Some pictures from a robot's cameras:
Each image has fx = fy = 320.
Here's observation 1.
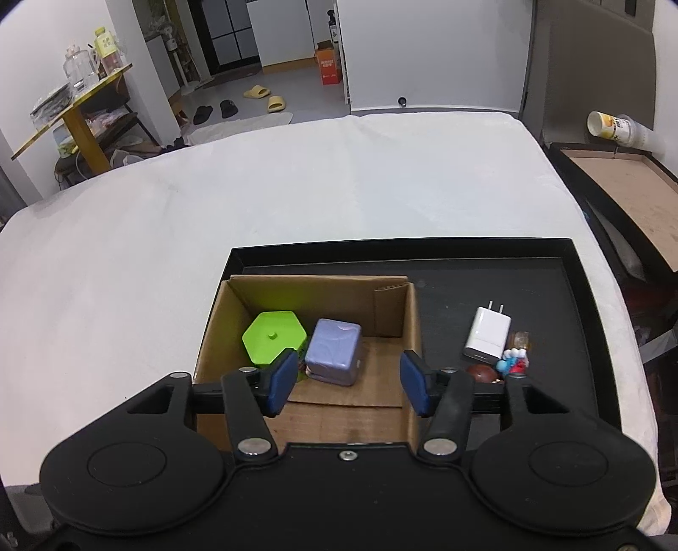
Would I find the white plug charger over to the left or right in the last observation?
right
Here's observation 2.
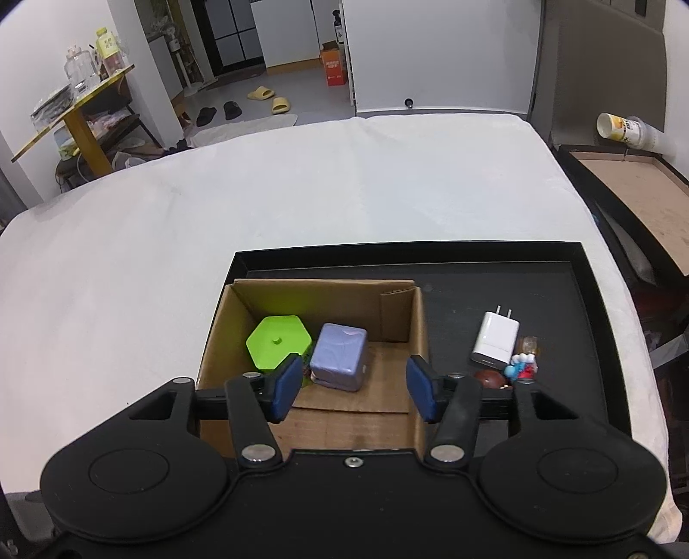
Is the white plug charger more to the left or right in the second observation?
right
